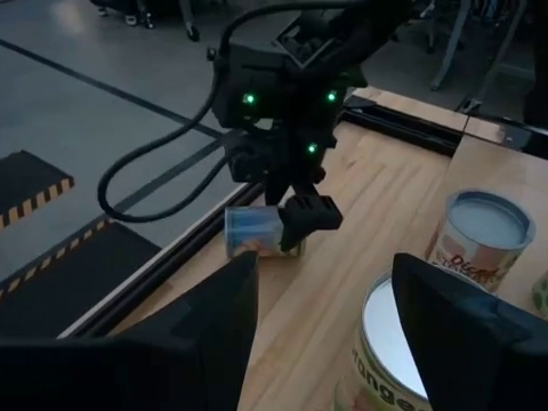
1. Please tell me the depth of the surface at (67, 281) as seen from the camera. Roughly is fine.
About 1.4 meters.
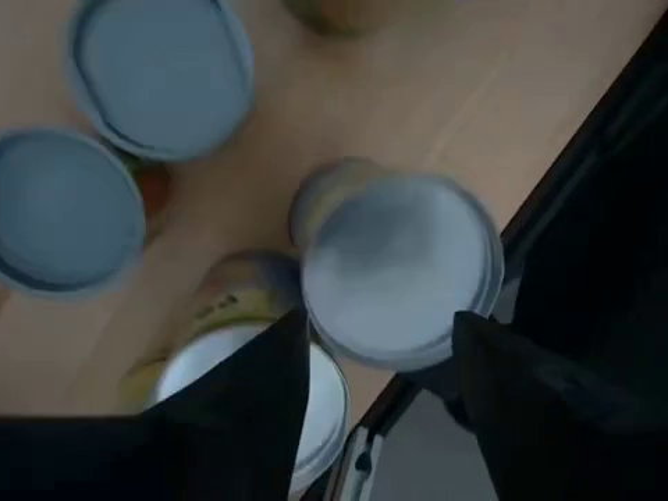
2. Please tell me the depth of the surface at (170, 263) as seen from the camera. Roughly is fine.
About 0.2 meters.
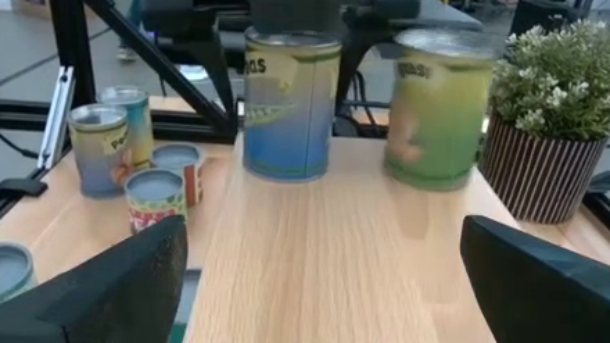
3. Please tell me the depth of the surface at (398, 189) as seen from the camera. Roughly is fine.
About 0.3 meters.
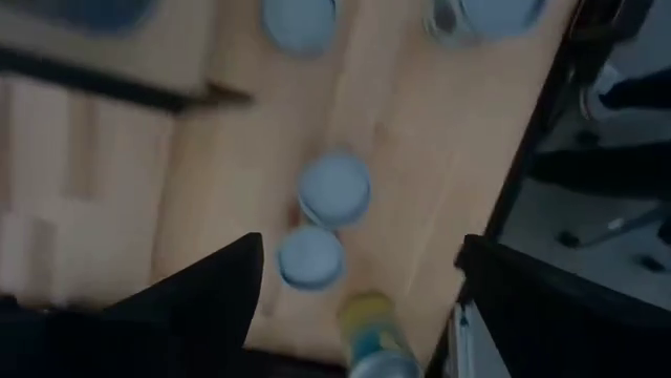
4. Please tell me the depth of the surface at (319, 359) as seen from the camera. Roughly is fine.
About 0.4 meters.
